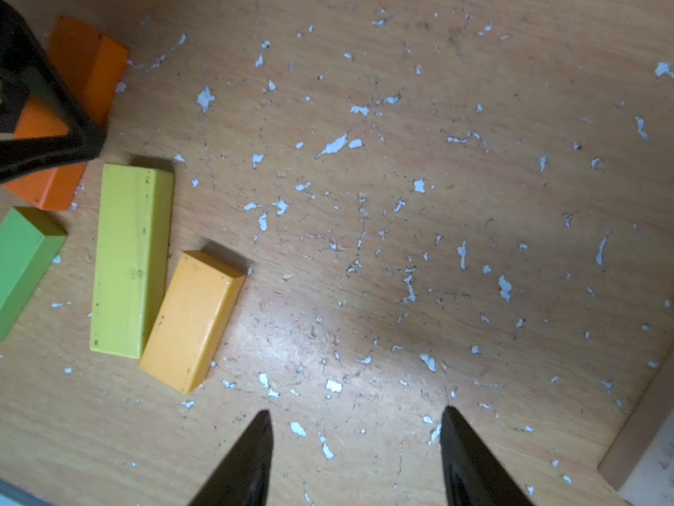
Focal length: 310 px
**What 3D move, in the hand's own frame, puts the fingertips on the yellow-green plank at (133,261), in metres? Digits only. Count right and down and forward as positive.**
-0.107, -0.014, 0.072

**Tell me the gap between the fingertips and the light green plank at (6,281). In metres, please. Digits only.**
0.199

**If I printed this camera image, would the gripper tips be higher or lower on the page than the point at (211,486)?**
higher

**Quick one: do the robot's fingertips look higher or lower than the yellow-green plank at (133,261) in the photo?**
lower

